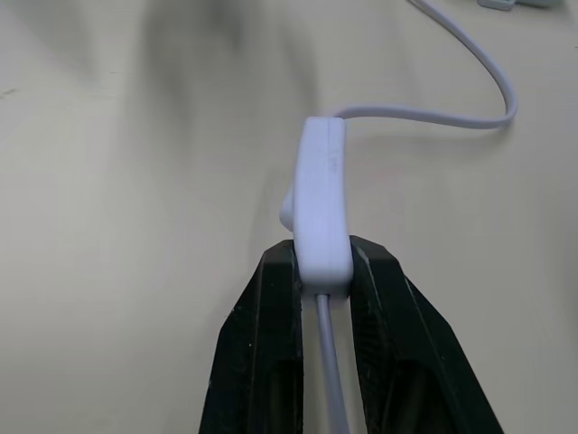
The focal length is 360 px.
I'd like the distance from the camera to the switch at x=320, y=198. The switch at x=320, y=198 sits 3.5 inches from the camera.
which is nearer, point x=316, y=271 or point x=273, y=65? Point x=316, y=271 and point x=273, y=65 differ in depth, and the closer of them is point x=316, y=271.
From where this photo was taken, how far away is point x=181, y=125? Seen from the camera, point x=181, y=125 lies at a depth of 6.7 inches.
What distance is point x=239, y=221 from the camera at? The image puts point x=239, y=221 at a depth of 5.9 inches.
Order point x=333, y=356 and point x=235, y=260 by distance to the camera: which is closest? Of point x=333, y=356 and point x=235, y=260, the shallower in depth is point x=333, y=356.
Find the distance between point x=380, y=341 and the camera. From the lens, point x=380, y=341 is about 2.5 inches away.
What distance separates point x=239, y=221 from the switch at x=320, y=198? The distance separating point x=239, y=221 and the switch at x=320, y=198 is roughly 2.6 inches.
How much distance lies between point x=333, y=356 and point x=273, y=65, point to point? In the real scene, point x=333, y=356 and point x=273, y=65 are separated by 6.5 inches, point to point.
